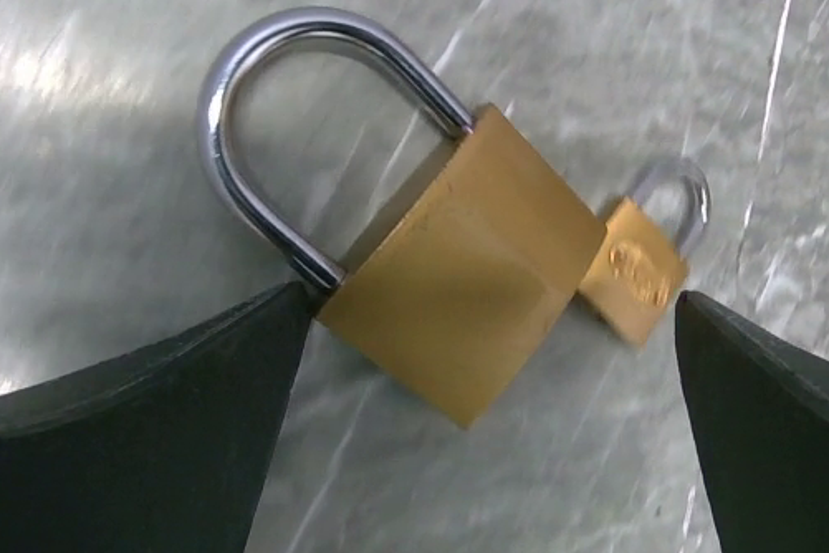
If someone said the large brass padlock seen at 457,282 is to the right of the small brass padlock seen at 646,257 in this photo, would they be wrong? Return JSON.

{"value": "yes"}

Which word wrongly describes where the large brass padlock seen at 457,282 is relative to the small brass padlock seen at 646,257, left or right? Return JSON.

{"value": "right"}

